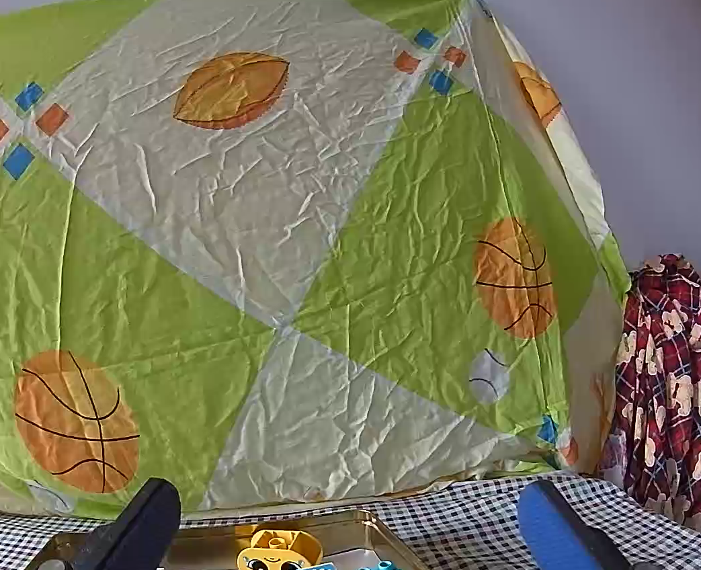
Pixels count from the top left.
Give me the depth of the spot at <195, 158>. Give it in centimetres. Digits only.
43.5
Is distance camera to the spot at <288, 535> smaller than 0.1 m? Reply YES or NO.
NO
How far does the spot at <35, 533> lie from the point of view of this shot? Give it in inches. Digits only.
11.9
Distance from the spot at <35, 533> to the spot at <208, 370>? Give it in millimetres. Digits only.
296
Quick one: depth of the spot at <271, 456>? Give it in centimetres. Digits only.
40.9
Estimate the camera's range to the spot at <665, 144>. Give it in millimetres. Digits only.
705
